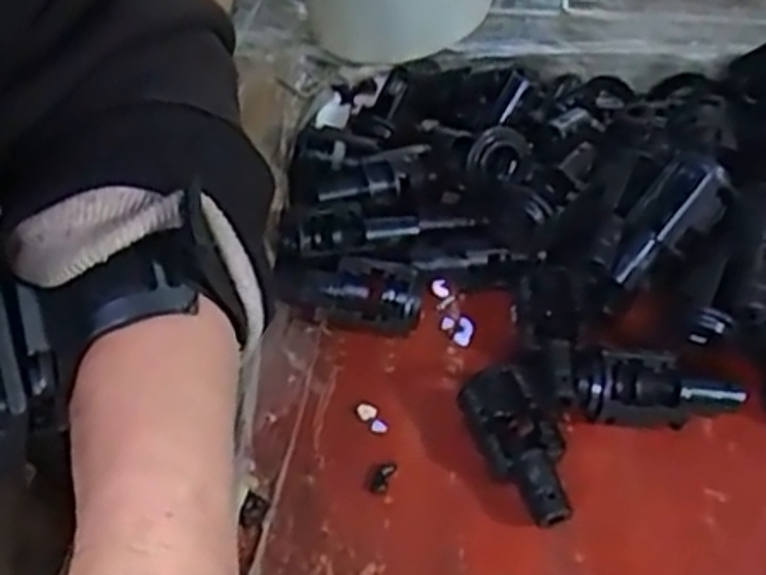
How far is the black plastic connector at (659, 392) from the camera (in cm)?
33.7
